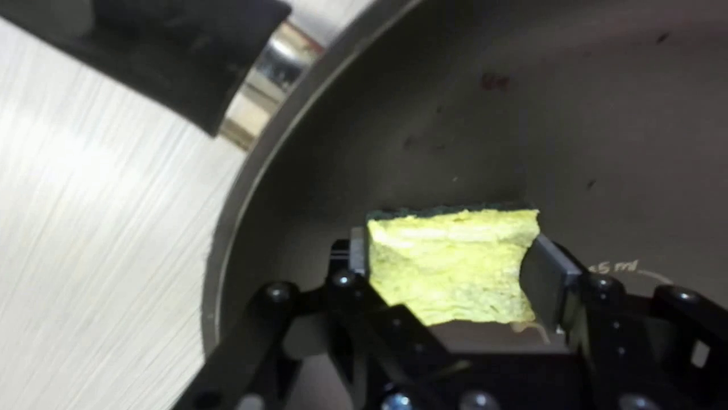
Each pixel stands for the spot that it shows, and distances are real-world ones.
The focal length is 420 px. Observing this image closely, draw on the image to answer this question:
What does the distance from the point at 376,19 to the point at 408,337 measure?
9.4 centimetres

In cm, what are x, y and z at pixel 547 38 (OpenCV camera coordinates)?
(6.0, -5.5, 13.7)

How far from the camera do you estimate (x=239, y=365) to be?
3.52 inches

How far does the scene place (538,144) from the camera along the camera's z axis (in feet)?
0.507

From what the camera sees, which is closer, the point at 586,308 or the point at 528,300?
the point at 586,308

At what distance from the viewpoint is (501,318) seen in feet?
0.527

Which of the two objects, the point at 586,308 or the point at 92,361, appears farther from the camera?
the point at 92,361

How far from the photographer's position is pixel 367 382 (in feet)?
0.339

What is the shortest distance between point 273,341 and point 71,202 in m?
0.163

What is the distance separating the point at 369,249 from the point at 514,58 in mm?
83

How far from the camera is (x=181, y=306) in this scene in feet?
0.736

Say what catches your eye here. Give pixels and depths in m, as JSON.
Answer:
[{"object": "dark frying pan", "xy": [432, 119], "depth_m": 0.155}, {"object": "yellow sponge", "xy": [455, 267], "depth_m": 0.156}]

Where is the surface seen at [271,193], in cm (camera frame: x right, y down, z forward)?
(-3.4, -0.4, 15.2)

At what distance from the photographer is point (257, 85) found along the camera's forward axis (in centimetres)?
16.2

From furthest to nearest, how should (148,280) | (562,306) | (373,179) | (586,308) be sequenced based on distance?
(148,280), (373,179), (562,306), (586,308)

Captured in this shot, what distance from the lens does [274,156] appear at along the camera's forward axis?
14.3cm

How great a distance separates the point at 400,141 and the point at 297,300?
0.250ft

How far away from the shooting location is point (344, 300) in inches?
4.50
